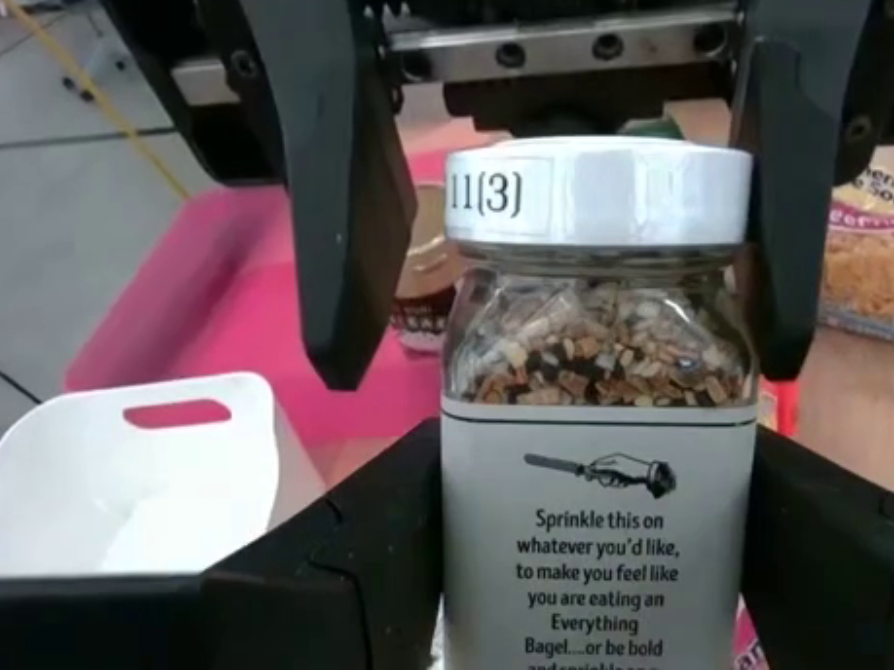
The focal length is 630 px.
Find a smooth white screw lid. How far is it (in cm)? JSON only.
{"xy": [600, 195], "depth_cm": 7.5}
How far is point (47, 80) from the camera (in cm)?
371.2
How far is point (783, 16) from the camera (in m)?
0.097
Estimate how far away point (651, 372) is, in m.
0.078
